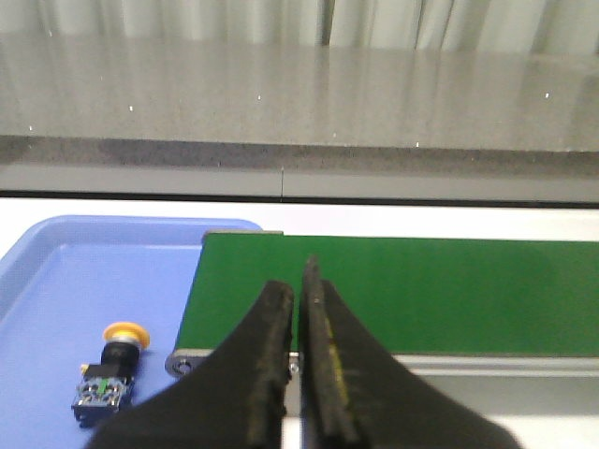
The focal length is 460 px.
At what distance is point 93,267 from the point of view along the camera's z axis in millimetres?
502

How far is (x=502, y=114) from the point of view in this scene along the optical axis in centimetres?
72.0

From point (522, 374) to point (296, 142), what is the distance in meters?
0.37

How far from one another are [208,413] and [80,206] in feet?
2.02

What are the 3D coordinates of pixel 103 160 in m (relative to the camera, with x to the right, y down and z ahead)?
(-0.255, -0.056, 0.598)

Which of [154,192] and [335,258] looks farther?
[154,192]

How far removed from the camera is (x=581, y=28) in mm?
1134

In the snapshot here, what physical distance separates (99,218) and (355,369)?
1.689 feet

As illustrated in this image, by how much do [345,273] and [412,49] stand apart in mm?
879

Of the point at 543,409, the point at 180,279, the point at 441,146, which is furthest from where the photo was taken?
the point at 441,146

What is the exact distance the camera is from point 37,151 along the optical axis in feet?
1.93

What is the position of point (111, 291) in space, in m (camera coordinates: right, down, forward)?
(-0.192, 0.089, 0.470)

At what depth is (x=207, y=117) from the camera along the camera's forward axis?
661 millimetres

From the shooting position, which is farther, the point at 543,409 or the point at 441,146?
the point at 441,146

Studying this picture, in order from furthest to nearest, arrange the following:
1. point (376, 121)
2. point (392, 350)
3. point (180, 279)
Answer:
point (376, 121)
point (180, 279)
point (392, 350)

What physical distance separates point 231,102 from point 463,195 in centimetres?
37.6

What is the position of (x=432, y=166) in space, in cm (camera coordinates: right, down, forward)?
(17.5, -5.0, 60.5)

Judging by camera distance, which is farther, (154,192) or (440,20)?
(440,20)

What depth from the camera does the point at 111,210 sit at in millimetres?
604

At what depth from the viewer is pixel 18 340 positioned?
1.352 ft

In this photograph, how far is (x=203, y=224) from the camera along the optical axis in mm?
528

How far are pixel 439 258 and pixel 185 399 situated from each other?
0.40 m

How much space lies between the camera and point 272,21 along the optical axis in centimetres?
110.6
